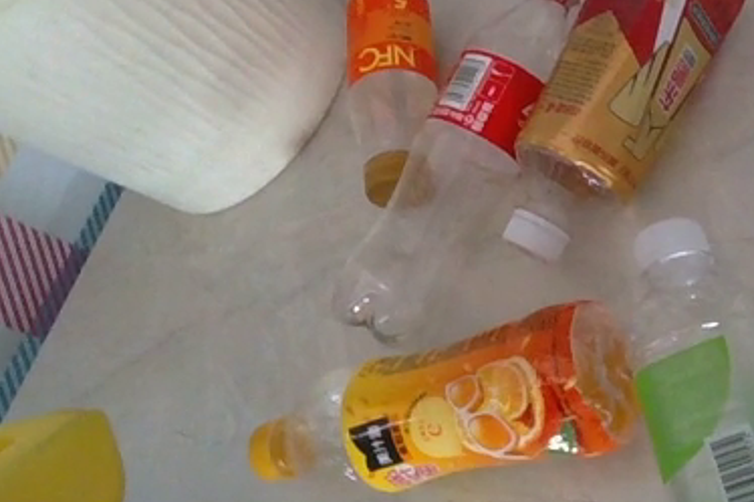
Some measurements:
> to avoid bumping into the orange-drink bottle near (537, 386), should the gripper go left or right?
left
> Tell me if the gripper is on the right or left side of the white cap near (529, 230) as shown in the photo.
left
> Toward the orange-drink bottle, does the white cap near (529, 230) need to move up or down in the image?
down
